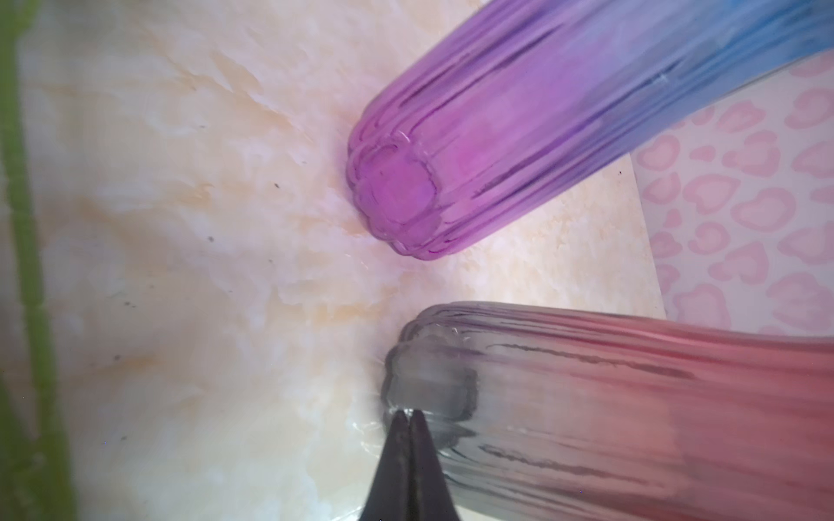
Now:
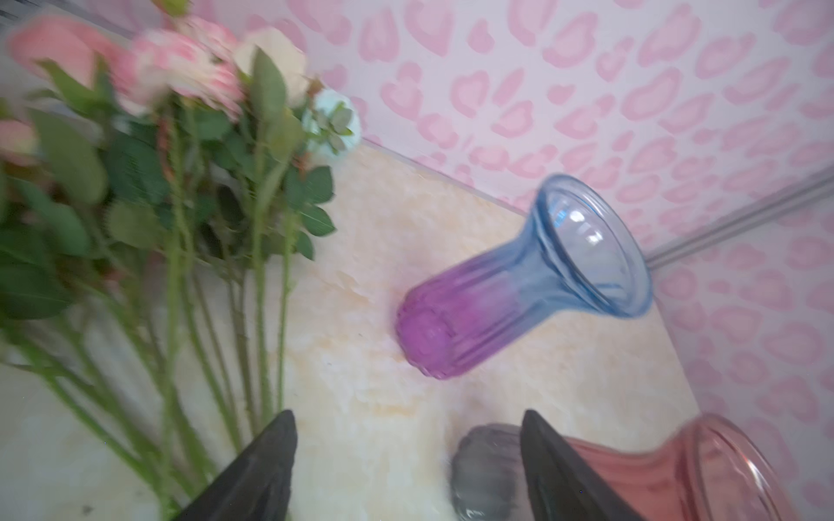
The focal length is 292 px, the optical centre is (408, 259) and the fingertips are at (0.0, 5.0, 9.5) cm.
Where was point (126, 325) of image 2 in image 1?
out of view
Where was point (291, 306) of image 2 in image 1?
[90, 110]
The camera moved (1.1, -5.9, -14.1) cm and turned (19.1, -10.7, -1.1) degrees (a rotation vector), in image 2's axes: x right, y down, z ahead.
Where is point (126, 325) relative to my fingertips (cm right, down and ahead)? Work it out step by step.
In image 1: out of view, so can't triangulate
Depth by eye ≈ 21.4 cm
Right of the camera ≈ -20.7 cm
Down from the camera ≈ 4.5 cm
From the fingertips = (right, down, depth) - fingertips = (-20.7, 4.5, 21.4) - (0.0, 5.0, 9.5) = (-20.7, -0.5, 11.9) cm
Between the fingers? no
